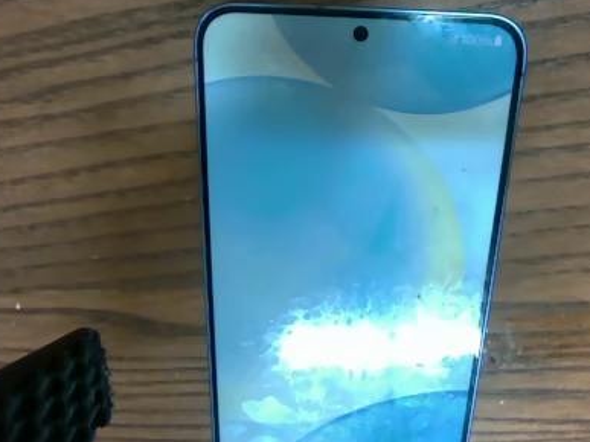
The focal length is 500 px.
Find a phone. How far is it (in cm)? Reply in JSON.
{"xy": [360, 98], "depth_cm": 11.6}
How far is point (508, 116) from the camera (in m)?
0.12
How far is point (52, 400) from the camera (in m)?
0.08
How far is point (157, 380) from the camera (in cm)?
14.9
